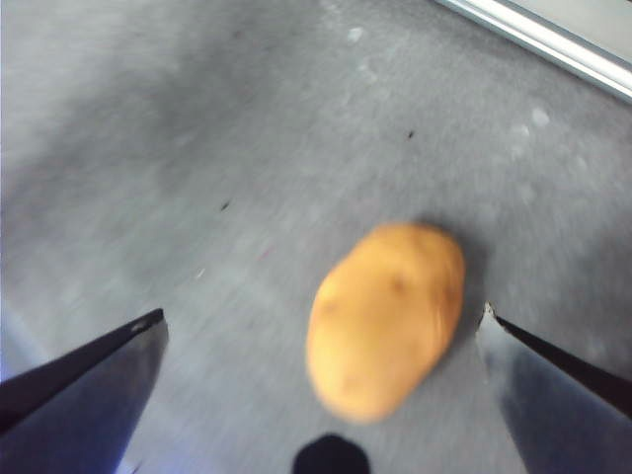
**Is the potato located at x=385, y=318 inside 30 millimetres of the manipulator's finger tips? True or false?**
false

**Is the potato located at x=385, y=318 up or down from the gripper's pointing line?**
down

